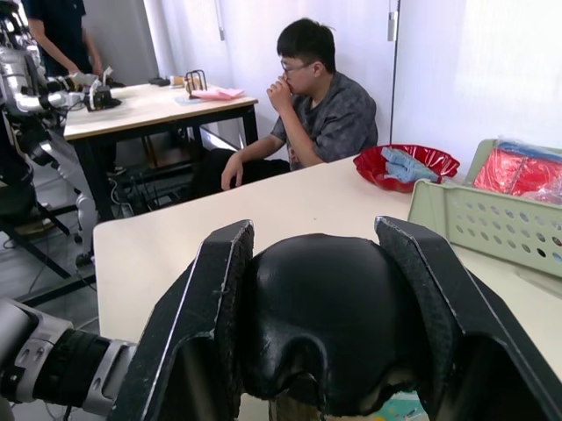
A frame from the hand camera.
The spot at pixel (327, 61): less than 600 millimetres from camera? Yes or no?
No
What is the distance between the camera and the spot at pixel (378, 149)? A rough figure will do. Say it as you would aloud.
Eight hundred seventy-eight millimetres
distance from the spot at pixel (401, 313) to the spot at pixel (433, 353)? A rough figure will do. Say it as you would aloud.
Nine millimetres
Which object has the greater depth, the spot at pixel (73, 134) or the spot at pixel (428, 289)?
The spot at pixel (73, 134)
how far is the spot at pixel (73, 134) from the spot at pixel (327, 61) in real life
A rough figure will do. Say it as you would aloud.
Nine hundred sixty-two millimetres
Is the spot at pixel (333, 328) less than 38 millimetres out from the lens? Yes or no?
No
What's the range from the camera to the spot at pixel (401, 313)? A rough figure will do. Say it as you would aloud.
Sixty-seven millimetres
